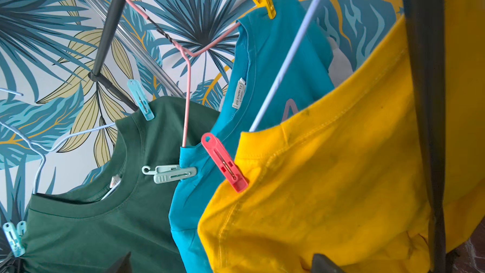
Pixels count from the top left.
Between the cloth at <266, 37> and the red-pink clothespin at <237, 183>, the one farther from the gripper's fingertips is the cloth.
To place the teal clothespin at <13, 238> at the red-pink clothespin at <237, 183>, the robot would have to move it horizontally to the right in the image.
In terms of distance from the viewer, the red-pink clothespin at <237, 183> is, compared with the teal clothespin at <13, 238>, closer.
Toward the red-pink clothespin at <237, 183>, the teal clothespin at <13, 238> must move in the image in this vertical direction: up.
